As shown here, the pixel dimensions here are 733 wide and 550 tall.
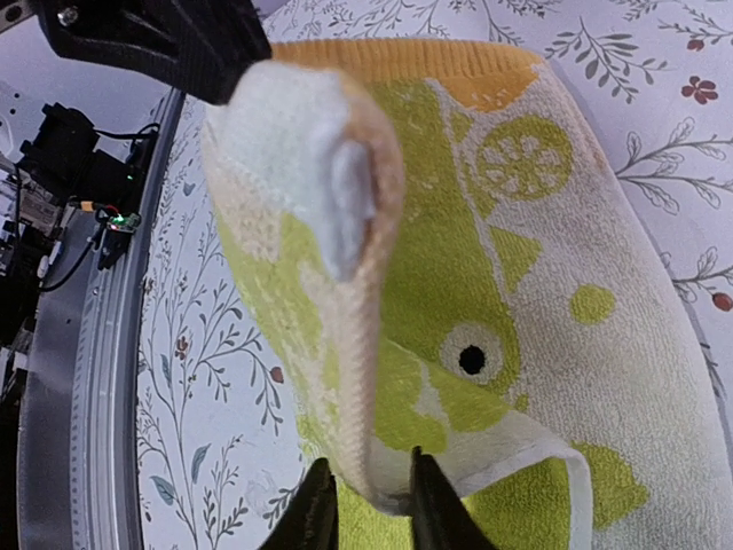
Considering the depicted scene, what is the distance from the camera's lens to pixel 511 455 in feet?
0.316

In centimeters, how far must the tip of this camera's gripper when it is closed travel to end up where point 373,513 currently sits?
4.0

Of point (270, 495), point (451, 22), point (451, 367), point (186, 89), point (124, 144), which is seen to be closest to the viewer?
point (186, 89)

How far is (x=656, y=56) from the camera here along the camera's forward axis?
124 millimetres

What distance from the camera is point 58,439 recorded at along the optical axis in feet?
1.077

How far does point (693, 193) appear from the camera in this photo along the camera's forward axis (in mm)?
102

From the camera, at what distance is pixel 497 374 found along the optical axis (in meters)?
0.121

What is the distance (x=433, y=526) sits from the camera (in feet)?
0.206

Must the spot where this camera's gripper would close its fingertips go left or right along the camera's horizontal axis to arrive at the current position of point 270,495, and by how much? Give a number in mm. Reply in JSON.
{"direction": "left", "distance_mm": 45}

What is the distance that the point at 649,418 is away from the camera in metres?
0.088

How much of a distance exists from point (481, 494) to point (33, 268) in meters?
1.021

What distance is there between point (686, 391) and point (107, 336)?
41.5 centimetres

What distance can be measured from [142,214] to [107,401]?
192 millimetres

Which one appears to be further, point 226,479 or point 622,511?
point 226,479

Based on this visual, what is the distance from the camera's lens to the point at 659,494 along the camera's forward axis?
77 millimetres

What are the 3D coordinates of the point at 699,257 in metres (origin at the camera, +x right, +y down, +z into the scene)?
(0.109, -0.005, 0.096)

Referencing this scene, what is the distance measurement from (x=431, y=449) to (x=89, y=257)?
0.519 metres

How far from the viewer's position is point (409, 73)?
0.456 ft

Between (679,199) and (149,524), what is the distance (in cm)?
33.1

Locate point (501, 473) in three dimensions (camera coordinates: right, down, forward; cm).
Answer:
(3.6, 5.5, 9.2)

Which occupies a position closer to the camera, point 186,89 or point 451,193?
point 186,89

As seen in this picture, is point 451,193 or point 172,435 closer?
point 451,193

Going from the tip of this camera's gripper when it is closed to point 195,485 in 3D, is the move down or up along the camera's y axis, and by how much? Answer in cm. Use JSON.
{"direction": "down", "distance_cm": 6.7}

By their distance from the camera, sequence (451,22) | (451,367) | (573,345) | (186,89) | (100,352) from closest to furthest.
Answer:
(186,89)
(573,345)
(451,367)
(451,22)
(100,352)

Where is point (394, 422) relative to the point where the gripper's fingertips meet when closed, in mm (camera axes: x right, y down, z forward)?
(7, -7, 19)

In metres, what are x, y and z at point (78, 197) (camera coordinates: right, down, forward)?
(-0.324, -0.083, 0.348)

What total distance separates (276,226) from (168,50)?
54mm
